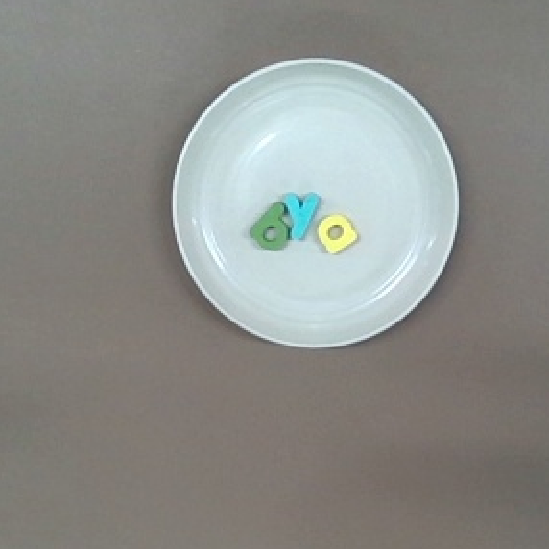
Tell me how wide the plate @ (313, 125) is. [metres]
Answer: 0.197 metres.
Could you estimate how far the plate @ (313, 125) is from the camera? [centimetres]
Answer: 52.1 centimetres.
